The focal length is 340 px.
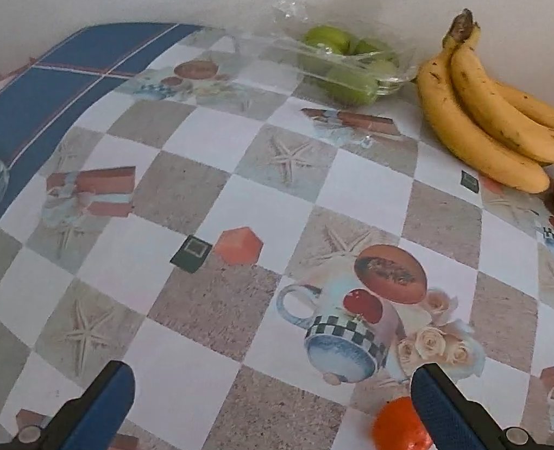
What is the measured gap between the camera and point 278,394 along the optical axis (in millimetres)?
173

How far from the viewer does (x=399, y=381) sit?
0.18 metres

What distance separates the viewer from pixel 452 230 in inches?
9.43

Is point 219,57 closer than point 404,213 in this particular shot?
No

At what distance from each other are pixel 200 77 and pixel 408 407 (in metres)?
0.36

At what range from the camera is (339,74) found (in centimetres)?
29.0

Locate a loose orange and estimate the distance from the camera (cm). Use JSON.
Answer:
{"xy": [402, 429], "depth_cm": 13.8}

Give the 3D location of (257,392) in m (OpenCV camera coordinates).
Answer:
(-0.011, 0.095, 0.173)

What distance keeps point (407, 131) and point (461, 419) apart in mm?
289

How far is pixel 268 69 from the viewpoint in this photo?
0.35 m

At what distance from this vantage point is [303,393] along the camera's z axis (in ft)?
0.57

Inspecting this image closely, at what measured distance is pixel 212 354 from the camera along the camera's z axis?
184 millimetres

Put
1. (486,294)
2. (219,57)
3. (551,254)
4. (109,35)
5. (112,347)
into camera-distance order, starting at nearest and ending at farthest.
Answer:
(112,347) < (486,294) < (551,254) < (219,57) < (109,35)

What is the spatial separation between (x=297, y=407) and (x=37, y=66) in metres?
0.59

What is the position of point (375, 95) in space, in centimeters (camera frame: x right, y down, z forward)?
(9.4, -12.7, 29.8)

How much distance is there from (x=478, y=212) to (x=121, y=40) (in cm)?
51.4

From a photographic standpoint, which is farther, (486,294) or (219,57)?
(219,57)

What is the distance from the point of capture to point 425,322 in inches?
7.87
